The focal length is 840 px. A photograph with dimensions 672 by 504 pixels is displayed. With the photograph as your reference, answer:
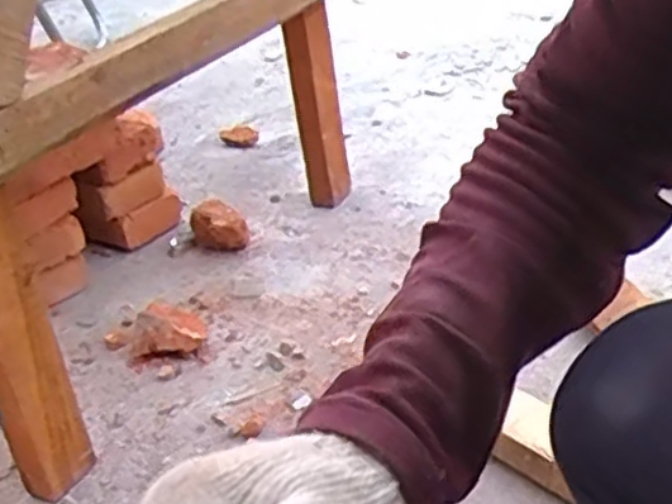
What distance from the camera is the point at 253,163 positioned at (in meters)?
1.342

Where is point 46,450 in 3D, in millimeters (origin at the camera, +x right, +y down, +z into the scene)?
(-246, 168, 707)

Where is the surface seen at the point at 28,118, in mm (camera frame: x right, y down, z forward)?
(-227, -99, 622)

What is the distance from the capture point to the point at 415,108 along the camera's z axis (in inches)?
56.69

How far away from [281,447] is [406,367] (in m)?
0.065

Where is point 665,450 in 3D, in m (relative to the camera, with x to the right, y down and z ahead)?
(0.132, 0.080, 0.341)

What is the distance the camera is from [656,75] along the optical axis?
1.138 ft

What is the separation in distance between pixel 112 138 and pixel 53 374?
0.404 meters

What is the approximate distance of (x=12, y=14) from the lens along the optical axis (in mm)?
602

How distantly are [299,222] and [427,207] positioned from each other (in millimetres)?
173

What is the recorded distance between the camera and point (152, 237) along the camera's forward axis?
1131mm

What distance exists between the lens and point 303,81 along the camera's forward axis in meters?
1.096

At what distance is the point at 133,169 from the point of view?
3.593ft

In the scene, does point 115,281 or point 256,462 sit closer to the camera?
point 256,462

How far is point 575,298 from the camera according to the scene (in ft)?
1.314

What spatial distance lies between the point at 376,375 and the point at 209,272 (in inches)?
28.65

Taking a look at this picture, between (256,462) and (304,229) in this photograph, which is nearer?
(256,462)

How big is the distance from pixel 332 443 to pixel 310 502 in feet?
0.127

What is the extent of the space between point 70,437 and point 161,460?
0.281 ft

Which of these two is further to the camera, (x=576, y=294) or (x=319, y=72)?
(x=319, y=72)

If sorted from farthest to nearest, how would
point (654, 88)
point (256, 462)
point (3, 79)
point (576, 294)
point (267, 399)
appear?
1. point (267, 399)
2. point (3, 79)
3. point (576, 294)
4. point (654, 88)
5. point (256, 462)

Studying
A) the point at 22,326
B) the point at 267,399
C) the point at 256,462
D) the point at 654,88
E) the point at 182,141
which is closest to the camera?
the point at 256,462

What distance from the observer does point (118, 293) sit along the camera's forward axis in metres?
1.025
